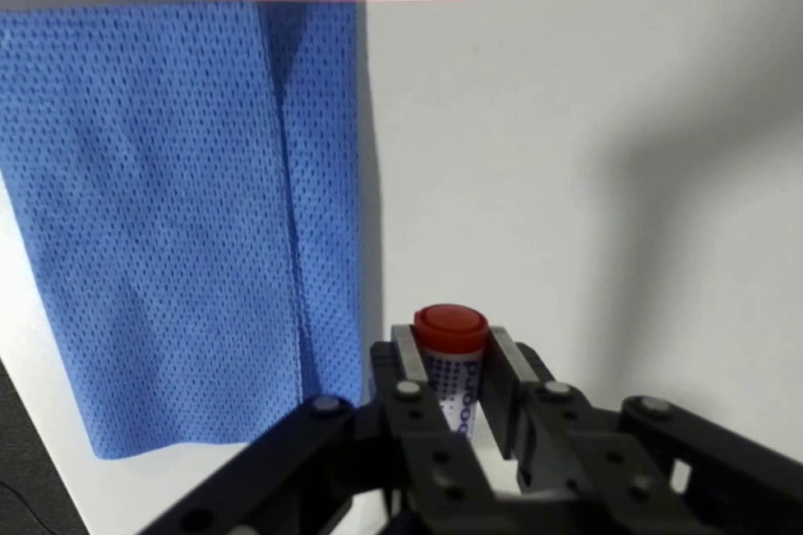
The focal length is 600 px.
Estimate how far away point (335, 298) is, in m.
0.246
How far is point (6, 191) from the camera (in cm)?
22.9
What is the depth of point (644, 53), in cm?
20.2
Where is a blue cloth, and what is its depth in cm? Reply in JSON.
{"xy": [169, 108], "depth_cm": 20.7}
